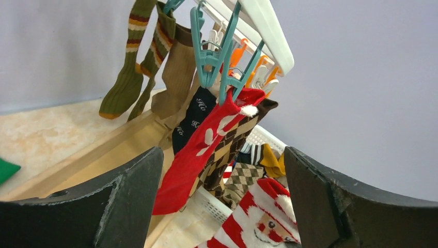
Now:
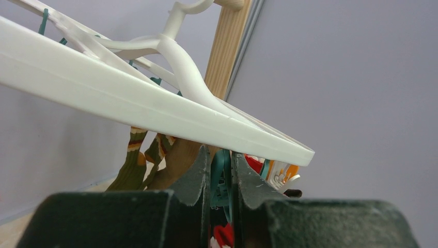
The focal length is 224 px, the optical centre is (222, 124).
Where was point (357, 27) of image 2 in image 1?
out of view
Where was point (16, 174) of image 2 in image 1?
[31, 67]
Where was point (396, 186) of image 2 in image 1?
[391, 147]
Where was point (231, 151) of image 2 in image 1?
moved
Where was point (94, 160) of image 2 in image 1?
[104, 72]
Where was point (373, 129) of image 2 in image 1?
[384, 89]
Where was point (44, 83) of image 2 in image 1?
out of view
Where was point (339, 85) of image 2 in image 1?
[361, 37]
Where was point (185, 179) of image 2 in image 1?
on the gripper
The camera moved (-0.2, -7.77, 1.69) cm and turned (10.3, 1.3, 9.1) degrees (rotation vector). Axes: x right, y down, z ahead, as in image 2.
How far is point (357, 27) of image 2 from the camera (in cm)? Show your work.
In image 1: out of view, so can't triangulate
Depth by eye ≈ 66.7 cm
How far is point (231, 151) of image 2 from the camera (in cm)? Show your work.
In image 1: it moved, so can't triangulate
Depth by eye ≈ 13.3 cm
